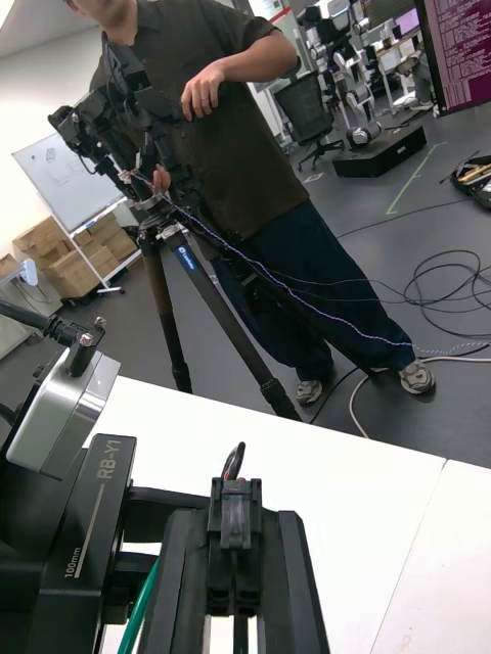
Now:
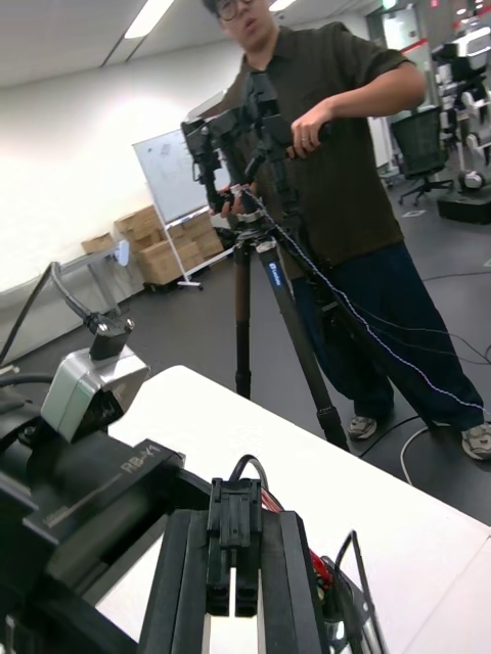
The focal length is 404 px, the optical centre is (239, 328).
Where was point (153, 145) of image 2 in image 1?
[36, 151]
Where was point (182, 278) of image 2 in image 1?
[101, 285]
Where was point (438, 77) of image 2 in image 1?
[308, 42]
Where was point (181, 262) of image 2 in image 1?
[96, 269]
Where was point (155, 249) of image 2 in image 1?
[65, 262]
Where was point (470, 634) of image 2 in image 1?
[442, 565]
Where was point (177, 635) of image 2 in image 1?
on the gripper
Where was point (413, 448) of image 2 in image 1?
[359, 399]
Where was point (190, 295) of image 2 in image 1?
[113, 301]
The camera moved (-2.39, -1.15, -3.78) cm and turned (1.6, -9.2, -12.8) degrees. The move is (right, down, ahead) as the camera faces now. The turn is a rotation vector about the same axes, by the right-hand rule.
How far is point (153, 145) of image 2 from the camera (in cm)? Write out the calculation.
Match in image 1: (36, 151)
Lens distortion: small
With the camera's turn undone = (36, 151) rotated by (-1.6, 9.2, 12.8) degrees = (152, 143)
Disparity in y = 143 - 145 = -2 px, too small to triangulate
Depth by eye ≈ 414.0 cm
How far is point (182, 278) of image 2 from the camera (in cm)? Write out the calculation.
Match in image 1: (101, 285)
Lens distortion: small
With the camera's turn undone = (101, 285) rotated by (-1.6, 9.2, 12.8) degrees = (181, 277)
Disparity in x = 181 - 182 = -1 px, too small to triangulate
Depth by eye ≈ 501.7 cm
